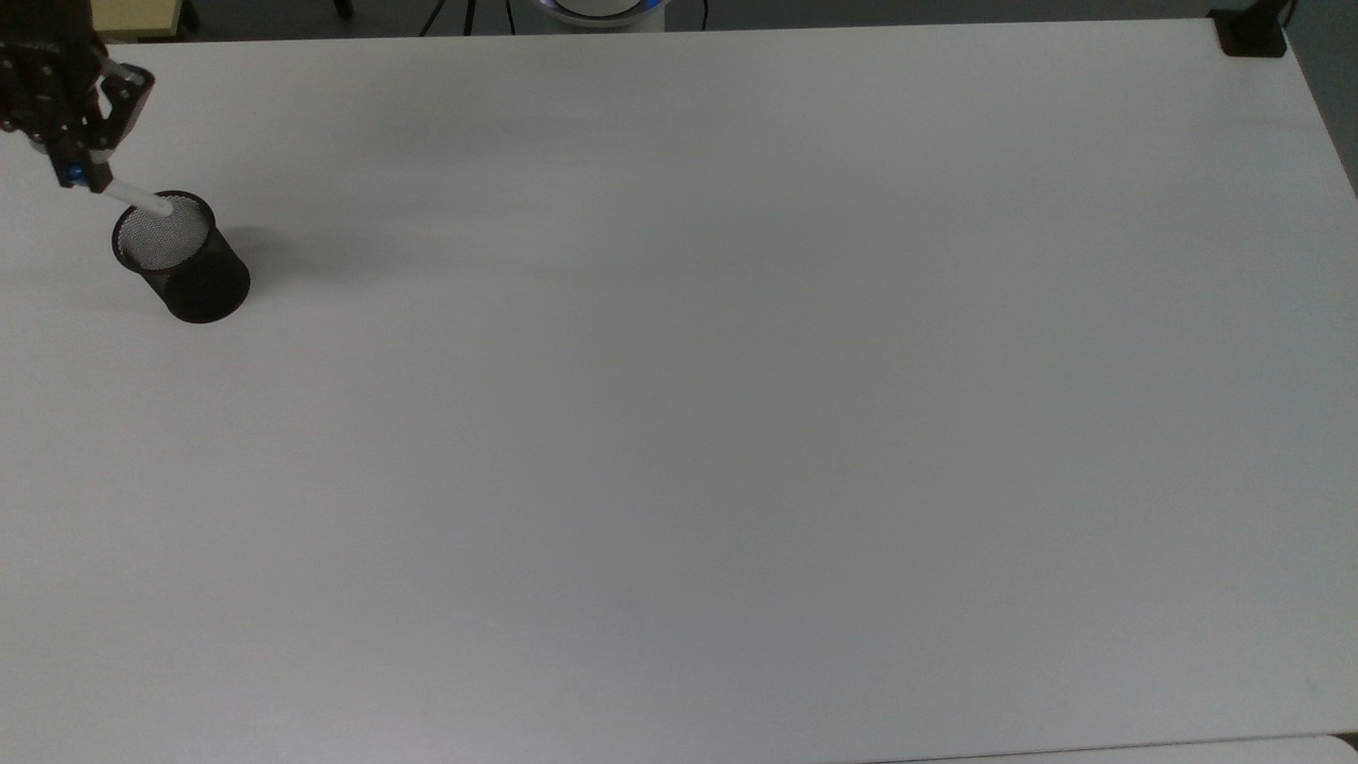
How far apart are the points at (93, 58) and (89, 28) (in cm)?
1.9
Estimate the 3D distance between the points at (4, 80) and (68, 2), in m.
0.08
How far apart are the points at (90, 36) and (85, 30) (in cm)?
0.6
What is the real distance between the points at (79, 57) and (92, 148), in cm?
7.5
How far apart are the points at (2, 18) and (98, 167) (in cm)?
12.7
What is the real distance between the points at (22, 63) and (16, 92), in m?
0.02
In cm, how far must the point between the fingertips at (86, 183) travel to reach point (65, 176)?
1.5
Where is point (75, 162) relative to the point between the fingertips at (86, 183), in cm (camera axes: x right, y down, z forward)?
-0.5, -1.4, -0.4
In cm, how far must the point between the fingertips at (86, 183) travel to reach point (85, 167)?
2.8
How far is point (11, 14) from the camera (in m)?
0.56
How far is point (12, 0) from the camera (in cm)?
55.7
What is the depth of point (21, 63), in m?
0.61
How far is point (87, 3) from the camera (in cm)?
60.0
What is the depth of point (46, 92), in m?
0.63
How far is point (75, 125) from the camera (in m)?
0.64
